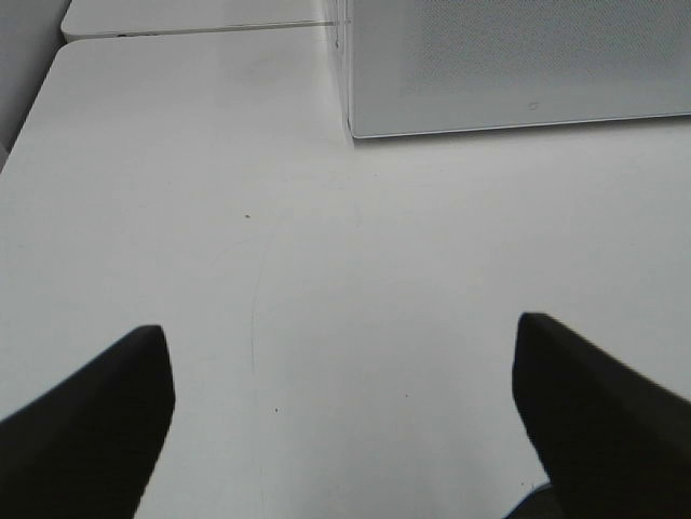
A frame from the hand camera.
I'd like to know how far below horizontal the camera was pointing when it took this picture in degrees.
53
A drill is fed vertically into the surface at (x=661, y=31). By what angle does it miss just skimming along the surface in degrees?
3
